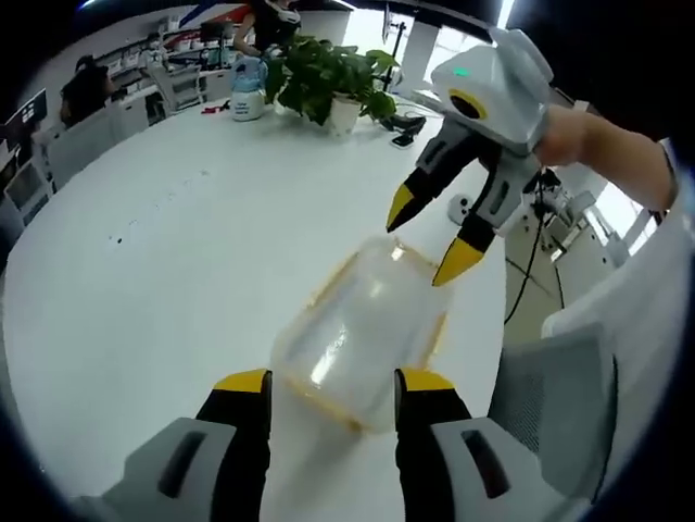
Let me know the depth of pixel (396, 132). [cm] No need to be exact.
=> Looks like 71 centimeters.
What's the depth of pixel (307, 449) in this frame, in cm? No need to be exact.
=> That's 16 centimeters.
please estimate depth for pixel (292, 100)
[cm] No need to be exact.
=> Around 52 centimeters.
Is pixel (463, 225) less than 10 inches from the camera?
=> Yes.
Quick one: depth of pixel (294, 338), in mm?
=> It's roughly 232 millimeters from the lens.
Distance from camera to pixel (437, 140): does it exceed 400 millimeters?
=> No.
